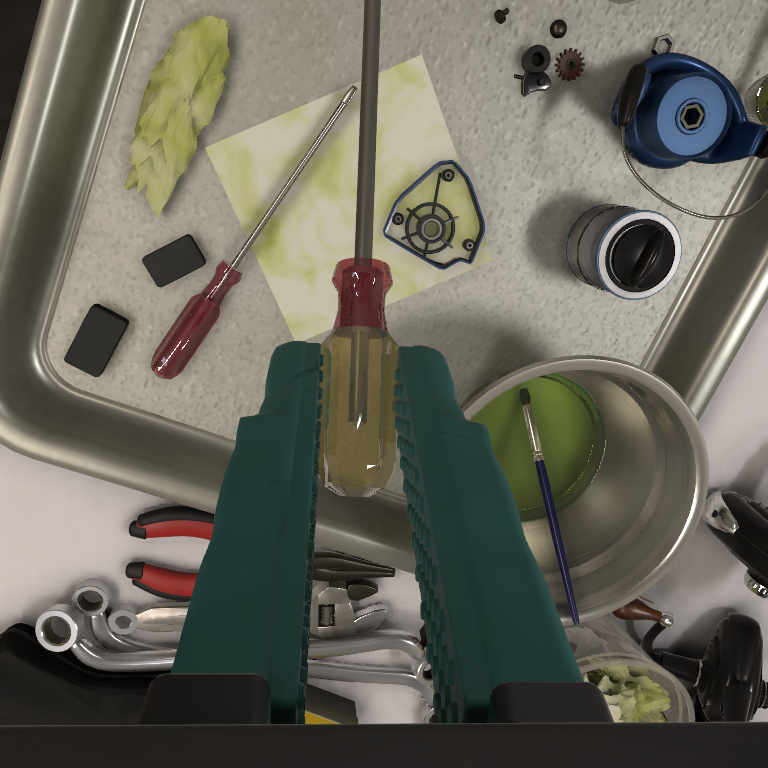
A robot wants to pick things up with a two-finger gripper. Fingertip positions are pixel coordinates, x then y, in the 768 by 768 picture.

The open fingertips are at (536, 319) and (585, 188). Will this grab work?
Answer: No

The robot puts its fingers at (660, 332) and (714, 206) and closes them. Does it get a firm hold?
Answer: No

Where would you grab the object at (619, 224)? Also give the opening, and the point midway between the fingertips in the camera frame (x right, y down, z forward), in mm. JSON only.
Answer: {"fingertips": [[594, 312], [645, 182]], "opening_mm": 60, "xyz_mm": [106, -60, 312]}

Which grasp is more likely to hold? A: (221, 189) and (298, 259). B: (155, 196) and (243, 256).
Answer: A

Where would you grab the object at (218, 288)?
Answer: [[228, 218], [279, 252]]

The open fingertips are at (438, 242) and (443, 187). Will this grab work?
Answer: No

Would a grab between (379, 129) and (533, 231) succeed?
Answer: No

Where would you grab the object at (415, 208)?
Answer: [[410, 282], [473, 140]]

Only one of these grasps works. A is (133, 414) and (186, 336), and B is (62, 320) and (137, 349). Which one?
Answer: B

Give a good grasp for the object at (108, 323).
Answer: [[70, 377], [122, 296]]

